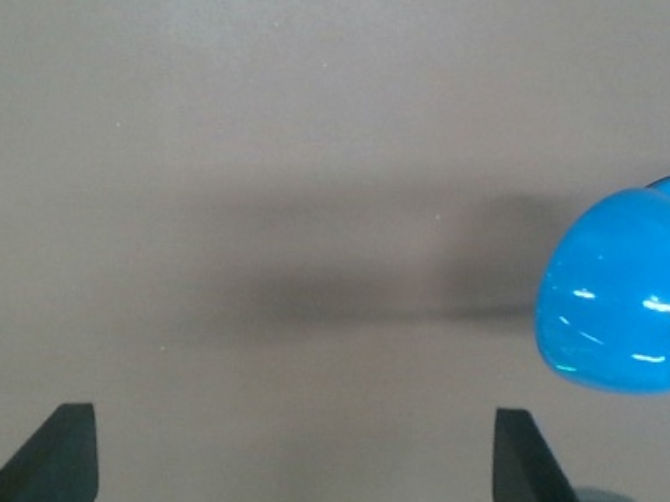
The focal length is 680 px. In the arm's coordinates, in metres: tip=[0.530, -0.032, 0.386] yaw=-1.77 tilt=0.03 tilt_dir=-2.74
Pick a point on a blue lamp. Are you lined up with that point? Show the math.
Blue lamp: at (651, 306)
Where the gripper would land: (320, 182)
Gap right in the picture ≈ 0.162 m
Gap up in the picture ≈ -0.029 m
Picture right, in the arm's axes = (cos(yaw), sin(yaw)) = (cos(-1.77), sin(-1.77)) = (-0.198, -0.980)
Picture up, in the arm's axes = (-sin(yaw), cos(yaw)) = (0.980, -0.198)
Move = gap right × picture right + gap up × picture up = 0.162 × (-0.198, -0.980) + (-0.029) × (0.980, -0.198) = (-0.060, -0.153) m
New position = tip + move = (0.530, -0.032) + (-0.060, -0.153) = (0.470, -0.185) m
Length of the move = √((-0.060)² + (-0.153)²) = 0.164 m
Lined up (within 0.02 m)? 0.164 ≥ 0.02, so no
